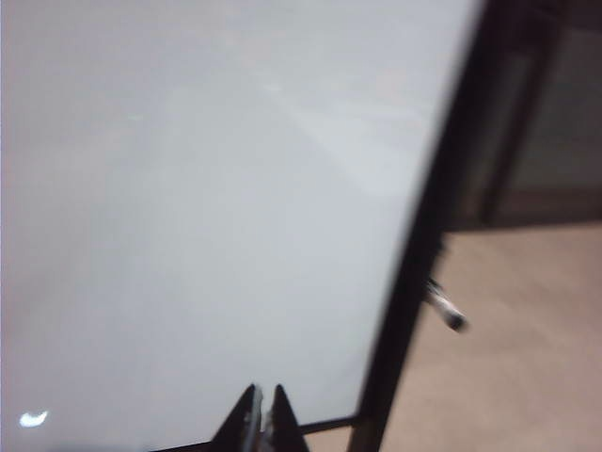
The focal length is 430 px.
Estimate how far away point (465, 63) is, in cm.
32.1
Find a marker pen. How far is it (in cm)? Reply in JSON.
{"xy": [448, 312], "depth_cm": 40.1}
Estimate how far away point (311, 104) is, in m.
0.309
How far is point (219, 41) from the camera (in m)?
0.274
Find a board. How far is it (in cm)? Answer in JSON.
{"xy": [207, 207], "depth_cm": 32.4}
